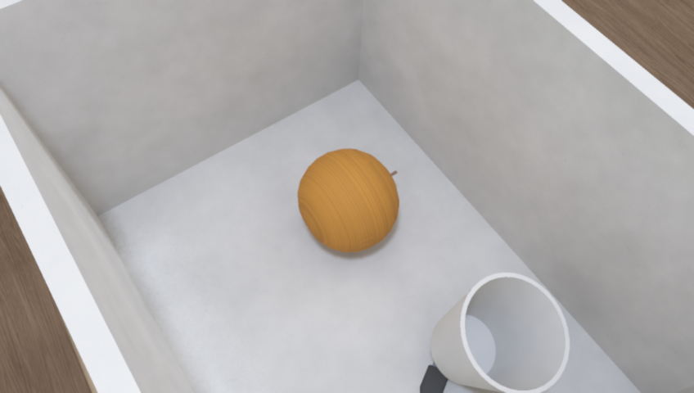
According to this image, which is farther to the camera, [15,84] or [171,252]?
[171,252]

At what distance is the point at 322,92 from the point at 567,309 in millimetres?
291

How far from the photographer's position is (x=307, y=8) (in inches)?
18.20

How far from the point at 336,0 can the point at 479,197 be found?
0.661ft

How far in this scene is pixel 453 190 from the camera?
52.1cm

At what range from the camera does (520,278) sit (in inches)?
15.43

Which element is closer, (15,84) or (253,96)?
(15,84)

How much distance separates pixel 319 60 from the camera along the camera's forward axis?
0.521 m

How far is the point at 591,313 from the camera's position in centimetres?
44.1

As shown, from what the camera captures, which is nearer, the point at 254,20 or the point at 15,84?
the point at 15,84

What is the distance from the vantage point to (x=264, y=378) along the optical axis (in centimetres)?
43.7

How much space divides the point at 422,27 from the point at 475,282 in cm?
20.6

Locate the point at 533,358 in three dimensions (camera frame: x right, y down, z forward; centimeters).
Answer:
(12.9, 11.2, 40.5)

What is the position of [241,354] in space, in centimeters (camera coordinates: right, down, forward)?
(-8.1, 12.0, 44.5)

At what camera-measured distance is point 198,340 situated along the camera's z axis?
450 mm

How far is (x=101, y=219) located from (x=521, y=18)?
14.56 inches

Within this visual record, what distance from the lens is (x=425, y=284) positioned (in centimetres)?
47.6

